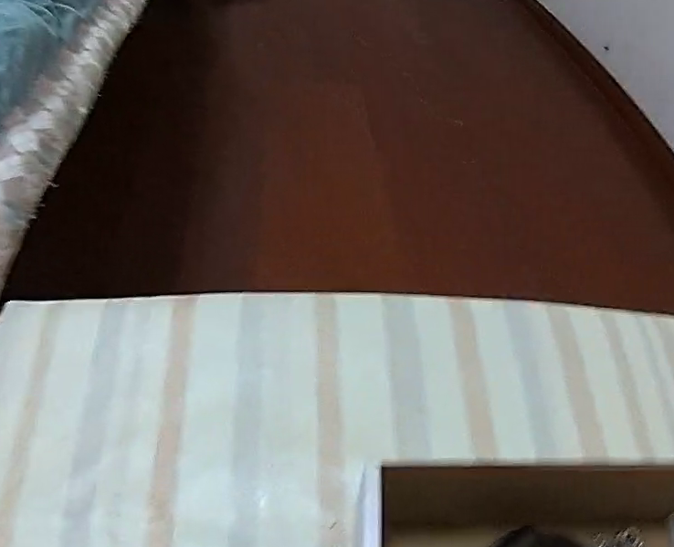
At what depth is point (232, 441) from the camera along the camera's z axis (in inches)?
10.63

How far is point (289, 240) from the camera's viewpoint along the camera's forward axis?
1.00m

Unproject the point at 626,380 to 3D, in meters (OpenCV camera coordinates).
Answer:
(0.178, 0.054, 0.306)

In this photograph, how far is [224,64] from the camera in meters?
1.50

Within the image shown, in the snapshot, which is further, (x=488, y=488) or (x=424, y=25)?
(x=424, y=25)

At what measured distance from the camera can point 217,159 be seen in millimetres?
1175

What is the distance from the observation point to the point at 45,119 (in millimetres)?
529

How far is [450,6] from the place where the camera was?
6.333 feet

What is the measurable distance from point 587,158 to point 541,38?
77.0 cm

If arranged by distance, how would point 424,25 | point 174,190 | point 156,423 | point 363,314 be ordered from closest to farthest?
point 156,423, point 363,314, point 174,190, point 424,25

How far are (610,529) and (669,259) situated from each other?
3.371 feet

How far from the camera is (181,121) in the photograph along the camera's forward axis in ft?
4.22

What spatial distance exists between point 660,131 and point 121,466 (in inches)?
57.68

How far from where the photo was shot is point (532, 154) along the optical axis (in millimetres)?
1257

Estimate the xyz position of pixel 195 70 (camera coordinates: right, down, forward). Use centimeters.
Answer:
(-37.0, -58.9, 148.2)

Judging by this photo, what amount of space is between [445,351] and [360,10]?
180.4 centimetres

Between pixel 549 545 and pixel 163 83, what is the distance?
1.48 metres

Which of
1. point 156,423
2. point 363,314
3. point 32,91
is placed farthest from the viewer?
point 32,91

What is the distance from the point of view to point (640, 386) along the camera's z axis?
304 millimetres

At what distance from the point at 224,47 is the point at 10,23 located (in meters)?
1.19

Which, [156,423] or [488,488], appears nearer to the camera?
[488,488]

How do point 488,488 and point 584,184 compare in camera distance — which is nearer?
point 488,488

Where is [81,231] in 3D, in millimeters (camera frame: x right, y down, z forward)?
(-489, -101, 1018)
